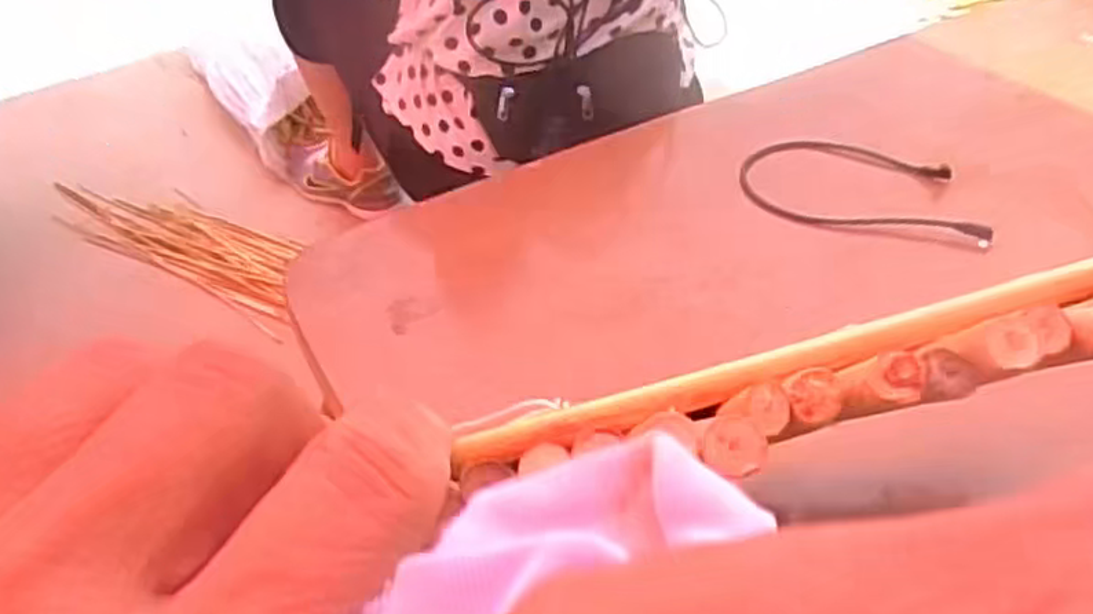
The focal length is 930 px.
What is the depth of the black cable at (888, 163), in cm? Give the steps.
Endpoints: (743, 194), (991, 227)
True size ~ 24.6 cm
Apparent size = sqrt((991 - 743)**2 + (227 - 194)**2) = 250 px
Depth = focal length * true size / apparent size = 930 * 24.6 / 250 = 91.5 cm
